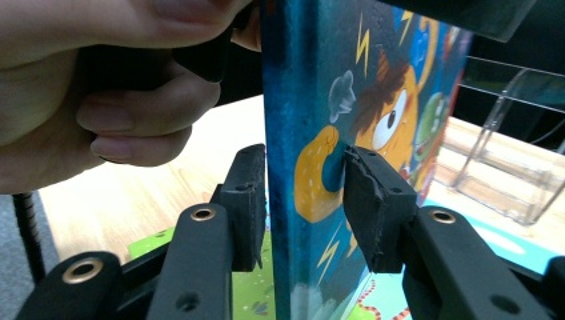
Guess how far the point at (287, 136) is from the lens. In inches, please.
~3.1 in

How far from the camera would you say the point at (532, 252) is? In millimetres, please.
~276 mm

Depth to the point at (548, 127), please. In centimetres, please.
~154.2 cm

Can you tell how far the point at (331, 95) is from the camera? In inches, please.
~3.8 in

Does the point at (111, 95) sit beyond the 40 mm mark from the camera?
yep

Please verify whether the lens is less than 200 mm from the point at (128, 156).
yep

